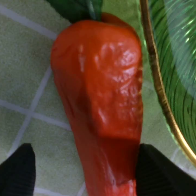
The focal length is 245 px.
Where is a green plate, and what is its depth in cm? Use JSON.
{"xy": [159, 87], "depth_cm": 10.3}
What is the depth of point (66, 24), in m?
0.120
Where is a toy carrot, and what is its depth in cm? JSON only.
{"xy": [99, 81], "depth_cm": 9.2}
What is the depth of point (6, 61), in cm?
11.6
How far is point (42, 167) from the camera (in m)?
0.134
